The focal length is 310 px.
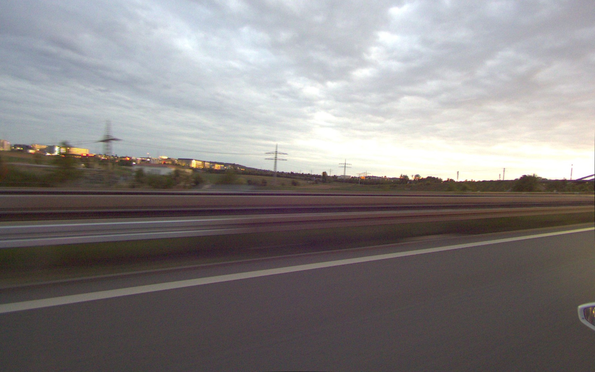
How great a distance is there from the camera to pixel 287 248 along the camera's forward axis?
6844 mm

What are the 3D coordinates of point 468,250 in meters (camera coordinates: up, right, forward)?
(-1.46, 4.11, 7.45)

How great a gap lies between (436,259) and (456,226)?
5420 mm

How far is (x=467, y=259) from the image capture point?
654cm

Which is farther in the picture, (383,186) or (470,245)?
(383,186)

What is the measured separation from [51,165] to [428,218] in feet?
317

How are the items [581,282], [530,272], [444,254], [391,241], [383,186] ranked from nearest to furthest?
[581,282]
[530,272]
[444,254]
[391,241]
[383,186]

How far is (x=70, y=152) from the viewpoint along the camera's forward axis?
79868 mm

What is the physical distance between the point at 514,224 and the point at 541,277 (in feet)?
23.8

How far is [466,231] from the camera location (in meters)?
10.1

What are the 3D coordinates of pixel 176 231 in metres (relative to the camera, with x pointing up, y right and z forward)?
(-0.76, -2.26, 5.58)

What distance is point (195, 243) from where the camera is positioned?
20.5 feet

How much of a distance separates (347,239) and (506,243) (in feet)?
15.7

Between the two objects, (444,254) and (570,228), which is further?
(570,228)

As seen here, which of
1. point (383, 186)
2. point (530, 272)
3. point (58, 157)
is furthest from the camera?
point (58, 157)

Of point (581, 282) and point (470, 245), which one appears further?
point (470, 245)

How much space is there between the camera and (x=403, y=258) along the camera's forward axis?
257 inches

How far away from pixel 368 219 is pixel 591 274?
436 cm

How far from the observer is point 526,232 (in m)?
10.8

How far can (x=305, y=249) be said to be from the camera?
22.2ft

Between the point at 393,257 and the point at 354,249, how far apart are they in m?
0.88

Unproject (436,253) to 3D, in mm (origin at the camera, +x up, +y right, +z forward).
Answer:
(-1435, 3144, 7035)

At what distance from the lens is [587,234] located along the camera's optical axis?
426 inches
